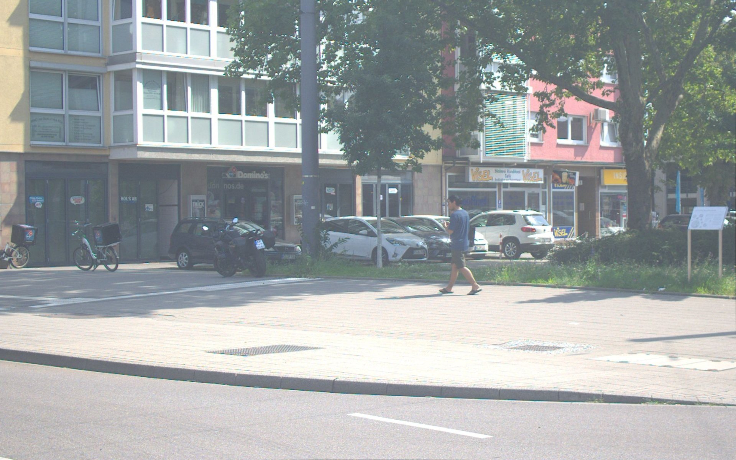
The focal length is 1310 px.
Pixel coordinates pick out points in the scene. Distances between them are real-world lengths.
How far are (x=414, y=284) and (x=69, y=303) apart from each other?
606cm

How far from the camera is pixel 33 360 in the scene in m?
13.5

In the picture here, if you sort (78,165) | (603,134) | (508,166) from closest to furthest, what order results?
(78,165), (508,166), (603,134)

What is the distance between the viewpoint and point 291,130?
43.1 meters

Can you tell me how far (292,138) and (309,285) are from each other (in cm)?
1975

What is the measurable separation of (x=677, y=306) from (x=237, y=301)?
6.93 meters

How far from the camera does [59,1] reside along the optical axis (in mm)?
38320

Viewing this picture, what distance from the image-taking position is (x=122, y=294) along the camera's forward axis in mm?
23048

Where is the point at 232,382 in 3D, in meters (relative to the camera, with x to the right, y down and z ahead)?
(-1.22, 1.43, 12.04)

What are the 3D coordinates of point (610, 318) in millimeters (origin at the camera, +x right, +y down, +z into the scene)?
(3306, 1247, 17718)

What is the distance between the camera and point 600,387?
11355mm

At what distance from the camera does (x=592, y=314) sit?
1828cm

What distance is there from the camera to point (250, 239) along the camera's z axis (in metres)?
27.2

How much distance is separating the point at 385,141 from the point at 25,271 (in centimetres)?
962

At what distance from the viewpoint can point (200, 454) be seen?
319 inches

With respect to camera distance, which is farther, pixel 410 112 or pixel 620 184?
pixel 620 184

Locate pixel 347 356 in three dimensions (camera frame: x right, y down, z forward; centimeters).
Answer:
(-18, 133, 1344)

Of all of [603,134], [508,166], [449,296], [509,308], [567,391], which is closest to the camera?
[567,391]

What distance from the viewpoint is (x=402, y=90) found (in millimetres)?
28115

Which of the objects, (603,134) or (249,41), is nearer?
(249,41)

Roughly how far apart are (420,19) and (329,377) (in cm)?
2134

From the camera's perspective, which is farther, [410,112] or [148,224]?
[148,224]

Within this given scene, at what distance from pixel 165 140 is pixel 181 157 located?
2.20m
